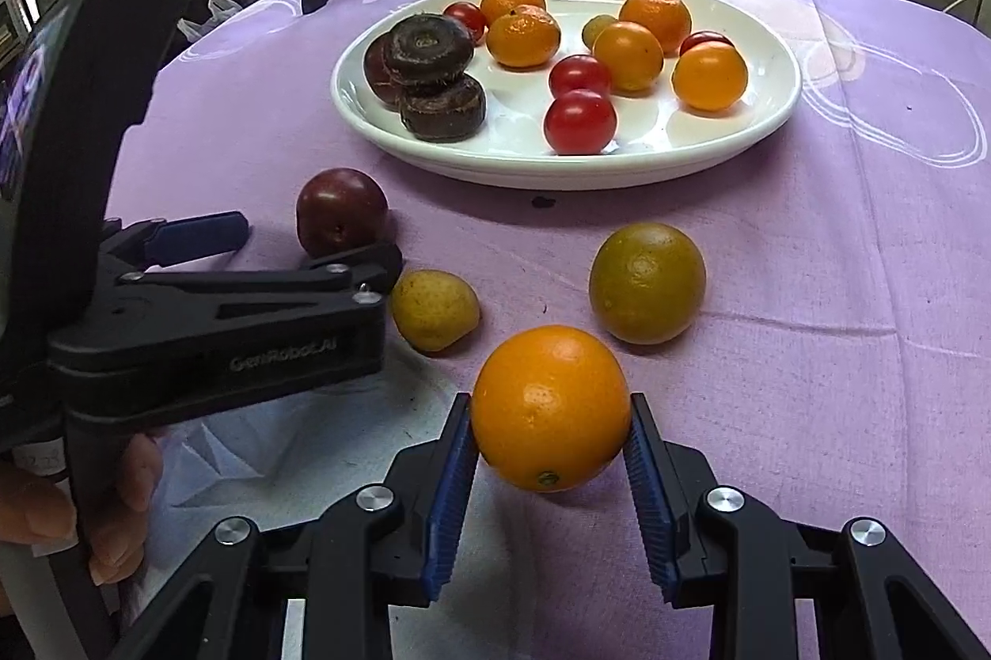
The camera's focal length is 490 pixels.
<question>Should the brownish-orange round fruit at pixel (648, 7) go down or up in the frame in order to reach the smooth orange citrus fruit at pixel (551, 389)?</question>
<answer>down</answer>
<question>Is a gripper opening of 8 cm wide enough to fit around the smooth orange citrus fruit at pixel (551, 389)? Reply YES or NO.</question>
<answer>YES</answer>
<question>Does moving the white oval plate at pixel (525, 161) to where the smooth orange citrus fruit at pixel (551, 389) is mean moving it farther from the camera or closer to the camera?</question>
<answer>closer</answer>
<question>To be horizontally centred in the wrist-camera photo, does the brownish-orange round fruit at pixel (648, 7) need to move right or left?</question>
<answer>left</answer>
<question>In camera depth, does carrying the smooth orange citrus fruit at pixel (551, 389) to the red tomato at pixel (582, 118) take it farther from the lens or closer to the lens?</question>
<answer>farther</answer>
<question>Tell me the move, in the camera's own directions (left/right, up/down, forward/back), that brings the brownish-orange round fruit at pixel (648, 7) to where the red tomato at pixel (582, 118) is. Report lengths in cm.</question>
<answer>left by 4.6, down by 9.8 and back by 6.5</answer>
